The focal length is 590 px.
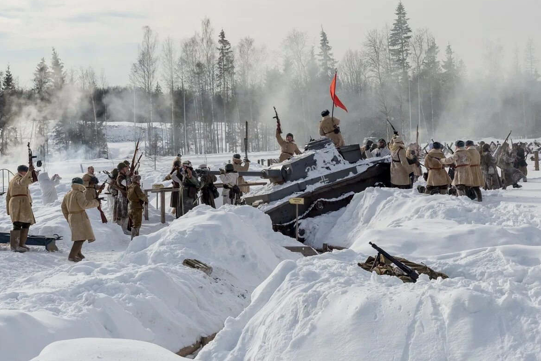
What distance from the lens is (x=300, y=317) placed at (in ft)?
14.5

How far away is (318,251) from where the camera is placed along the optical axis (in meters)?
11.7

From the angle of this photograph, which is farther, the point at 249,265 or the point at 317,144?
the point at 317,144

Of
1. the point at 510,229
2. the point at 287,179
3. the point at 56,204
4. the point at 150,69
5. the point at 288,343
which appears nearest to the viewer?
the point at 288,343

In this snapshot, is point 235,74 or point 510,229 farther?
point 235,74

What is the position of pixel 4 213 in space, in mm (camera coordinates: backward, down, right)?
(-16771, 932, -7522)

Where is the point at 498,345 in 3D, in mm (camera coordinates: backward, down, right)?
(-3820, 1064, 1468)

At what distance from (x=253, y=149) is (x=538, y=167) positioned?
31317 mm

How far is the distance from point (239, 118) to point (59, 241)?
105 feet

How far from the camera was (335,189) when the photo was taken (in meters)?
12.9

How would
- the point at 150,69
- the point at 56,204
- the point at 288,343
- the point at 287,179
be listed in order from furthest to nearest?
the point at 150,69 → the point at 56,204 → the point at 287,179 → the point at 288,343

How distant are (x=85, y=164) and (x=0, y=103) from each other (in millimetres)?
15706

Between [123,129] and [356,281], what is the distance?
54200 millimetres

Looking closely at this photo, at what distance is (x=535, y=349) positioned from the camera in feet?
12.4

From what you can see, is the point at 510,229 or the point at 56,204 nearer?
the point at 510,229

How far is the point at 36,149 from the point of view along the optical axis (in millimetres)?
42815

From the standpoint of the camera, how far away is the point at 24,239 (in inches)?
416

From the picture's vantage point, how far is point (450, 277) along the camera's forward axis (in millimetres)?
5833

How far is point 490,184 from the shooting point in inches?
655

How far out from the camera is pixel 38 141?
44.9 meters

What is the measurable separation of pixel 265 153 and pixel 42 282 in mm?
31542

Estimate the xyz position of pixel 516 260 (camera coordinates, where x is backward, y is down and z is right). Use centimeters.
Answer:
(-591, 80, 245)

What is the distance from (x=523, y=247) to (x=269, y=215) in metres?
6.69
